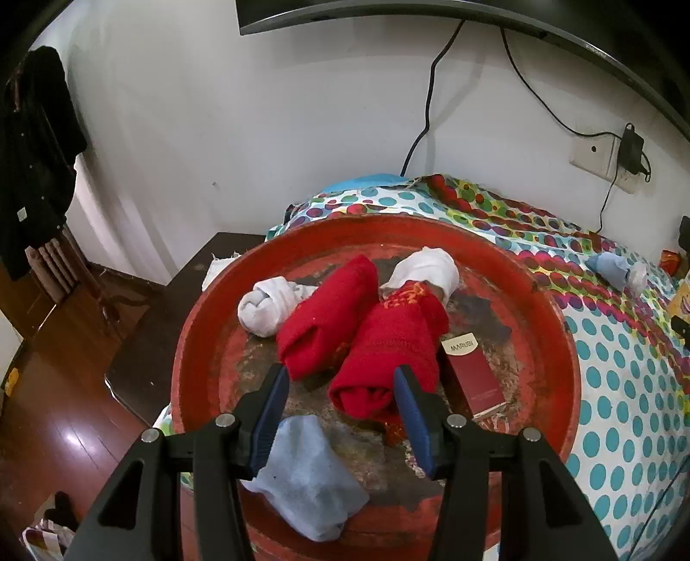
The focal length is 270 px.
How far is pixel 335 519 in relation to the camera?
0.092 metres

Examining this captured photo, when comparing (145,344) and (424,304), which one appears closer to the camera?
(424,304)

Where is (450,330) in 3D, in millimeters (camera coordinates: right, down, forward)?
(98, 30, 220)

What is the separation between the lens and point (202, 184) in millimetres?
576

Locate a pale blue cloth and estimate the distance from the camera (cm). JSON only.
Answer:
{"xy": [305, 474], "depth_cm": 11.1}

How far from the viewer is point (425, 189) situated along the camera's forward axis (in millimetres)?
371

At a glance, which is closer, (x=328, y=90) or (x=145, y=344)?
(x=328, y=90)

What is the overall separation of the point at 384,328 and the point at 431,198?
0.292 meters

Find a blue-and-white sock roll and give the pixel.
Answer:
(613, 267)

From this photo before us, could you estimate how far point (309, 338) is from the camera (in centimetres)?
17.0

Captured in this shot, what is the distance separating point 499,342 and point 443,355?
0.074 metres

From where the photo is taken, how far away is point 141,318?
0.460m

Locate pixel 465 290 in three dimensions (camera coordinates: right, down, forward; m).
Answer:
(0.129, -0.007, 0.251)

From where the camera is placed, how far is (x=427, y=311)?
0.162 meters

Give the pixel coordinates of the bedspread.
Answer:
[625, 388]

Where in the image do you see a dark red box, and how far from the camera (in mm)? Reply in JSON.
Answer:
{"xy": [475, 376], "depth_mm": 158}

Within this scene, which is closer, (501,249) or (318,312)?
(318,312)

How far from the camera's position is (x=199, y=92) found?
38.3cm

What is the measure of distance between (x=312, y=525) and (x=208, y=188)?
70.3 cm

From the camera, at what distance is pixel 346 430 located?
6.66 inches

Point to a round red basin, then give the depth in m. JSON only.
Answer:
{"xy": [555, 345], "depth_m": 0.167}

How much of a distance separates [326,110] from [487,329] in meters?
0.412
